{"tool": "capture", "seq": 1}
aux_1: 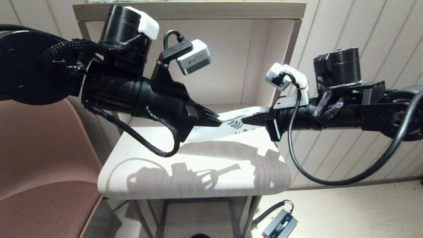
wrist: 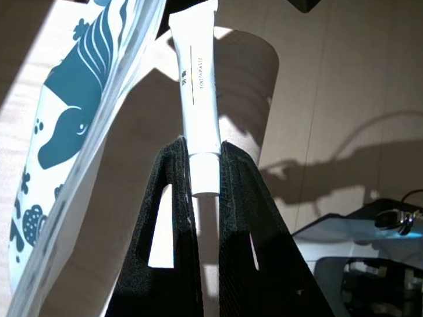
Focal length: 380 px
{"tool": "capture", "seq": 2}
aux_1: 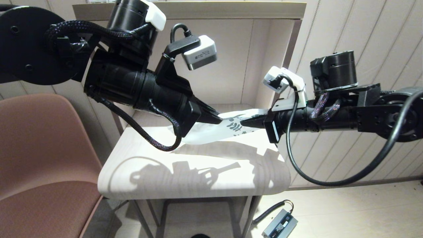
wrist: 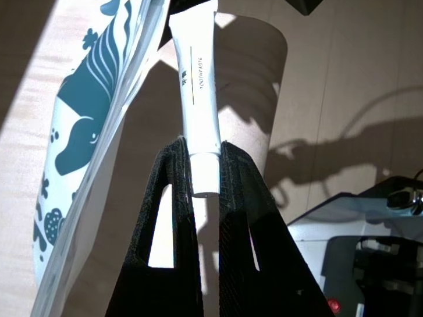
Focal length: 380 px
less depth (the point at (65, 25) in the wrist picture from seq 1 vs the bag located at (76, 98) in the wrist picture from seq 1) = The bag located at (76, 98) in the wrist picture from seq 1
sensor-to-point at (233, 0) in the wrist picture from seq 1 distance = 52 in
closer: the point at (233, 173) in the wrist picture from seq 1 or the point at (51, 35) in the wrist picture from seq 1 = The point at (233, 173) in the wrist picture from seq 1
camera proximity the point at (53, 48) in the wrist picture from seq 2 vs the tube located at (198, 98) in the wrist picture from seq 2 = The tube located at (198, 98) in the wrist picture from seq 2
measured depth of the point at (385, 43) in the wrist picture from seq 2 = 48 in
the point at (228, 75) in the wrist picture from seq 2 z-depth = 12 in
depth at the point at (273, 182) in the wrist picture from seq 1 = 43 in
